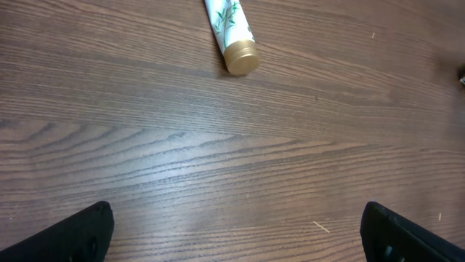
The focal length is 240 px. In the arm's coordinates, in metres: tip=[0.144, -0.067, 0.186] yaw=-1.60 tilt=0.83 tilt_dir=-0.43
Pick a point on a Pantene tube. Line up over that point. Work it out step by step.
Pantene tube: at (228, 21)
Going straight down, the gripper lands at: (165, 206)
Gap right in the image ≈ 0.060 m
Gap up in the image ≈ 0.249 m
Image right, in the arm's axes = (cos(yaw), sin(yaw)) = (cos(-1.60), sin(-1.60)) = (-0.029, -1.000)
Image up, in the arm's axes = (-sin(yaw), cos(yaw)) = (1.000, -0.029)
Move = gap right × image right + gap up × image up = 0.060 × (-0.029, -1.000) + 0.249 × (1.000, -0.029) = (0.247, -0.067) m
Target = tip + move = (0.144, -0.067) + (0.247, -0.067) = (0.391, -0.134) m
Distance to move = √(0.247² + (-0.067)²) = 0.256 m
Lined up before the move (within 0.02 m)? 0.256 ≥ 0.02, so no
